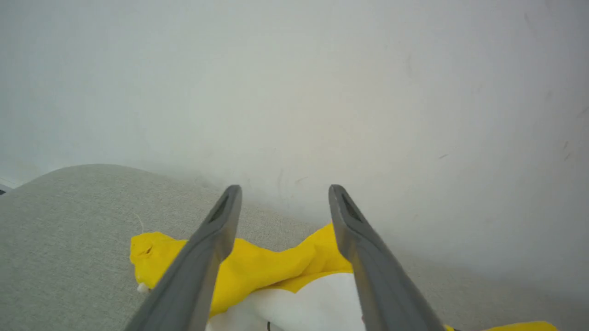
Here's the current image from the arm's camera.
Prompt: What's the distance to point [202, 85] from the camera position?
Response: 0.373 m

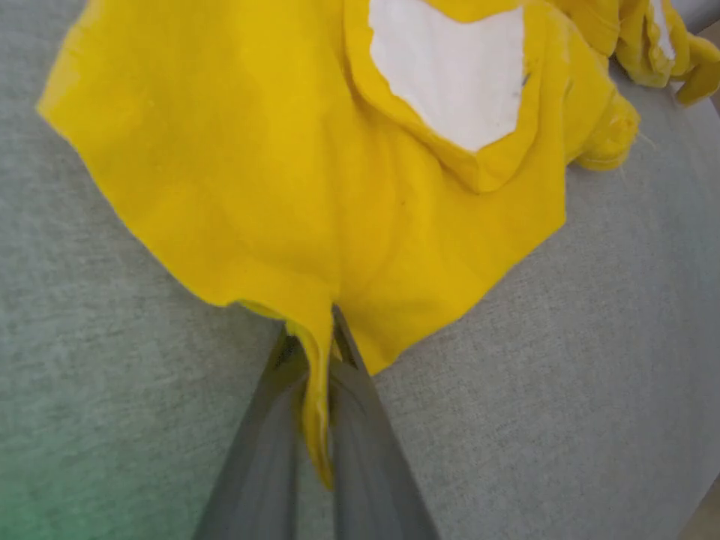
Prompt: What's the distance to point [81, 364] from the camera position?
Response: 0.064 m

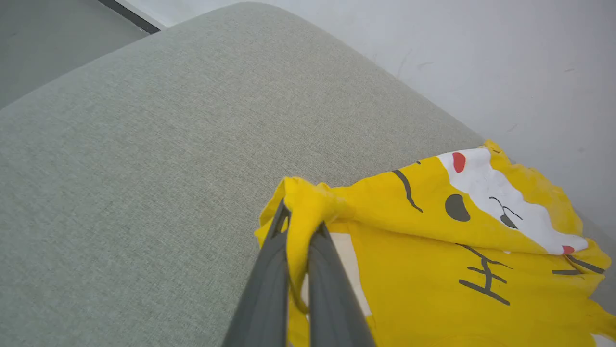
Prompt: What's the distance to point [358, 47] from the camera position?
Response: 0.528 m

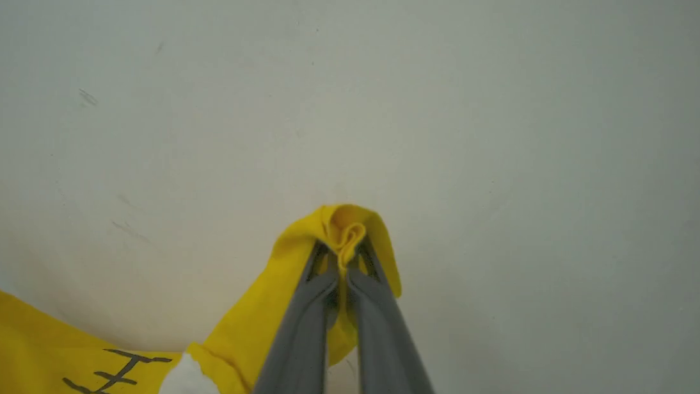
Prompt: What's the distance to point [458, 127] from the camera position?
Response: 0.155 m

